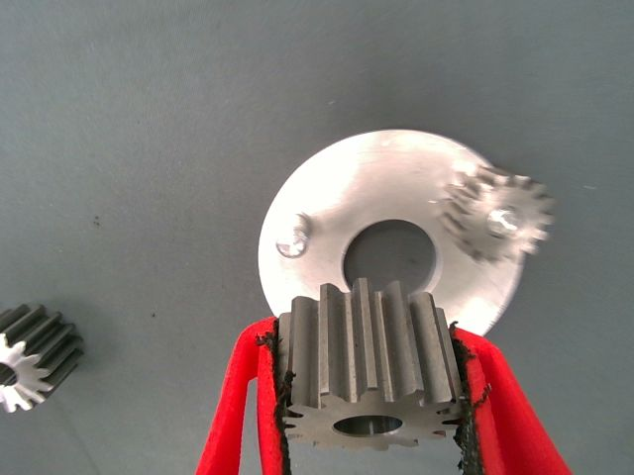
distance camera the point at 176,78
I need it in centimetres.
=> 17.8 cm
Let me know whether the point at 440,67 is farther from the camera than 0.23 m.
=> no
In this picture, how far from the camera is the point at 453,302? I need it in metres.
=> 0.211 m
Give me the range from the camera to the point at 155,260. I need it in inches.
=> 8.2 in
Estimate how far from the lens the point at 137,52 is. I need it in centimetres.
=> 17.4 cm
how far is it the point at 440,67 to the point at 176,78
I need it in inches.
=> 4.8 in
